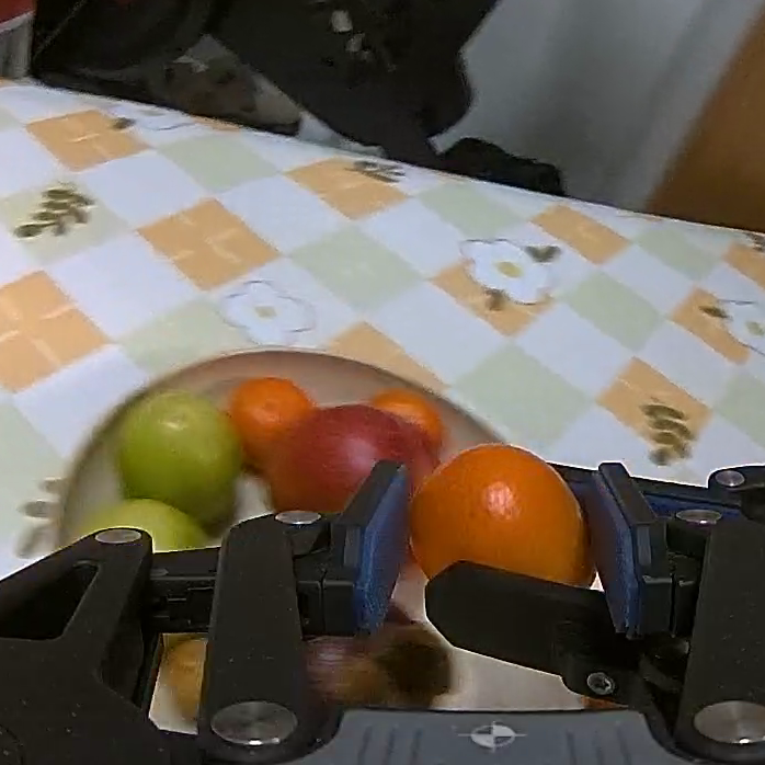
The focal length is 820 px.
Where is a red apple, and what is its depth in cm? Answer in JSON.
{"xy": [324, 458], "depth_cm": 24.9}
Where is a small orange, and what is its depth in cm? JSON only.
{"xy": [495, 503], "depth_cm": 14.6}
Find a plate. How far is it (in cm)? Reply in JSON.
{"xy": [331, 379], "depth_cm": 33.0}
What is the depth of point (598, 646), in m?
0.13
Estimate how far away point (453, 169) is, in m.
1.33
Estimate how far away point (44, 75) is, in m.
1.14
